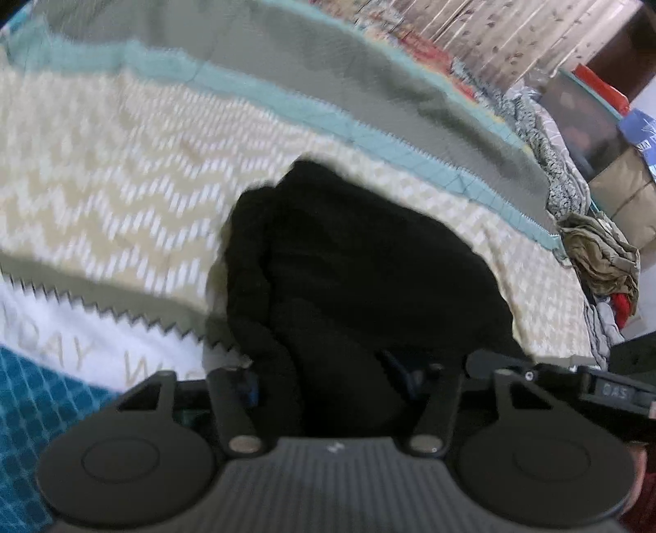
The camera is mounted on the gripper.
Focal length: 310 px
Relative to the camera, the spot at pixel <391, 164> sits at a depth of 40.0 cm.
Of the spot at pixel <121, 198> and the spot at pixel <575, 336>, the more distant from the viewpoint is the spot at pixel <575, 336>.
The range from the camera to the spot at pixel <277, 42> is 40.5 cm.
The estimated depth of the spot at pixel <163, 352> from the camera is 13.6 cm.
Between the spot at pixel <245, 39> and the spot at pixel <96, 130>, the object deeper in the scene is the spot at pixel <245, 39>.
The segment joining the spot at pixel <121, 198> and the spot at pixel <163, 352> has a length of 11.2 cm.
